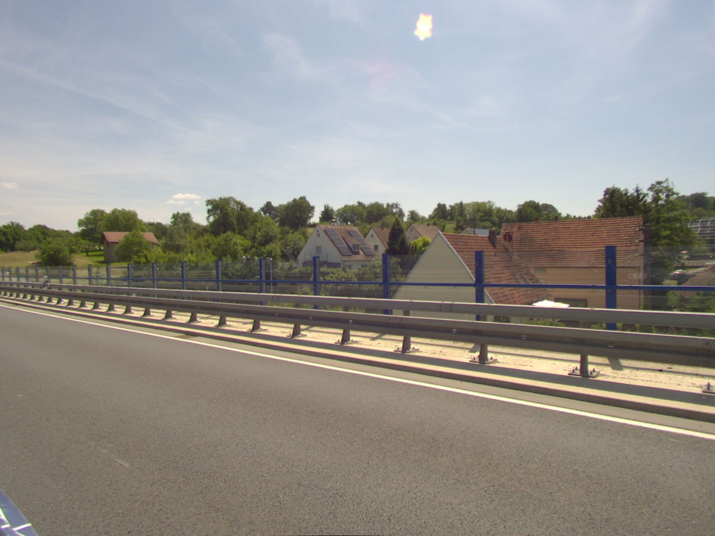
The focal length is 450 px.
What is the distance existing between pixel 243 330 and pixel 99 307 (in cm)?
957

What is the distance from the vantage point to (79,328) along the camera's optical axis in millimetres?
11646

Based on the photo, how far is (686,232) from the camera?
7061cm

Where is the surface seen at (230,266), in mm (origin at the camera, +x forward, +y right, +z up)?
(52617, -15141, 119)

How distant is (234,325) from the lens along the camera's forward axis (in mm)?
10468

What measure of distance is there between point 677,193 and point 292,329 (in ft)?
259

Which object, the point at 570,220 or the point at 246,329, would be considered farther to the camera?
the point at 570,220

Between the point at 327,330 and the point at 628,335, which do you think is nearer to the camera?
the point at 628,335

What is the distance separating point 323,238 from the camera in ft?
215

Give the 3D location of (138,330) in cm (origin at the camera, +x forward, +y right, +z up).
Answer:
(1088, -545, -151)

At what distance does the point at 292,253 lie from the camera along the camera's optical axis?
70.5 m

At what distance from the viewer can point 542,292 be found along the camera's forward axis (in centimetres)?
4187

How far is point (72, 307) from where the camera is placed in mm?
16665

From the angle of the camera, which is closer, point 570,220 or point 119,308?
point 119,308

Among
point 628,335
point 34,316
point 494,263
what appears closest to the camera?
point 628,335

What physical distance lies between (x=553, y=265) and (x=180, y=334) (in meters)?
49.8

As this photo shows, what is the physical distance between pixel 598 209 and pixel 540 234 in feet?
42.3

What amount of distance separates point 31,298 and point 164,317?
13353 millimetres

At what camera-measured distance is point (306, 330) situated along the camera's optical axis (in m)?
9.44

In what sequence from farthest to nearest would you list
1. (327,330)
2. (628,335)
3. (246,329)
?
(246,329), (327,330), (628,335)

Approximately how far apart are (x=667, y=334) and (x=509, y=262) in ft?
126

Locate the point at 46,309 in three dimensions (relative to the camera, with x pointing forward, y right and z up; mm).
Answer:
(16832, -12100, -1560)

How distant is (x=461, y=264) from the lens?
33.3 metres
